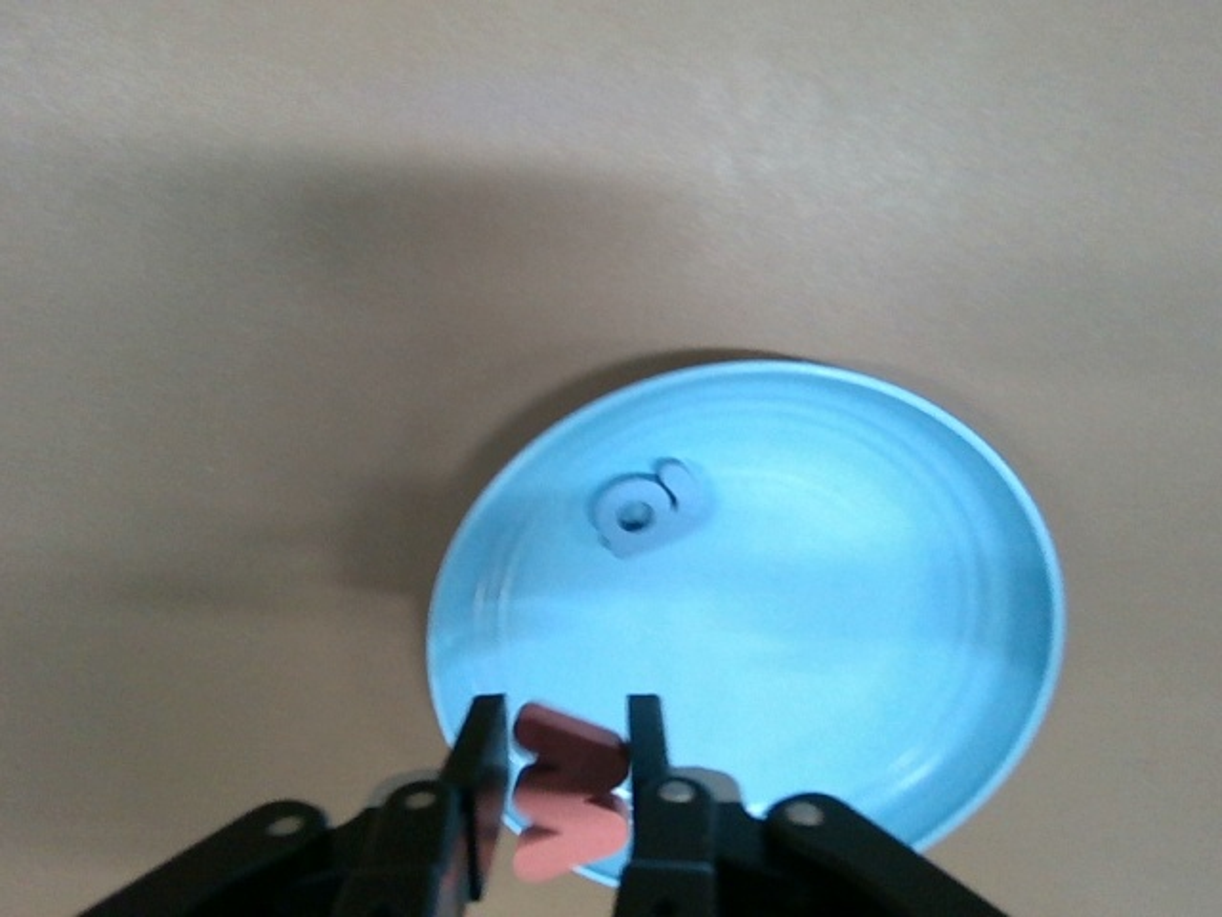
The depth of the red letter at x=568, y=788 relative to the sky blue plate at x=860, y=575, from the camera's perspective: closer.
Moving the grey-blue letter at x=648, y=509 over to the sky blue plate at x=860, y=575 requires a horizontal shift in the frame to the right.
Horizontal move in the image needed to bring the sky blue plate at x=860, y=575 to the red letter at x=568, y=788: left.
